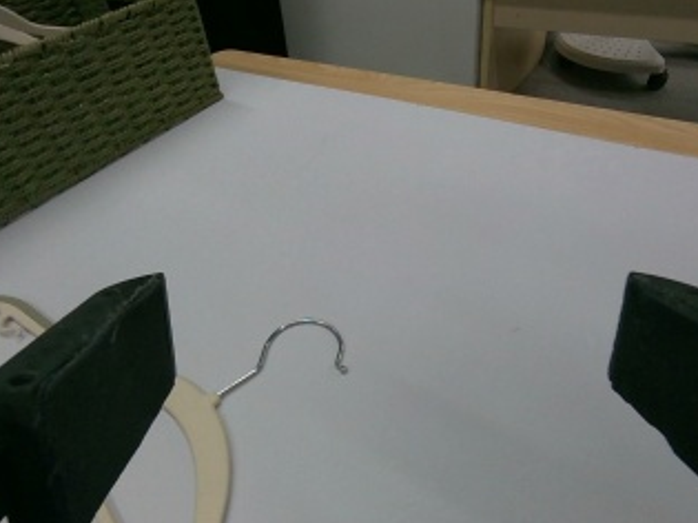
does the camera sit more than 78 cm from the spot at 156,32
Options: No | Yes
No
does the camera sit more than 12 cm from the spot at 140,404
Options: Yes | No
No
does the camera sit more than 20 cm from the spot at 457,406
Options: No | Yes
Yes
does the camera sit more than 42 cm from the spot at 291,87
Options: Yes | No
Yes
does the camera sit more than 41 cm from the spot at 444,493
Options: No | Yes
No
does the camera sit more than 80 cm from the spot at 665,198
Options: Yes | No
No
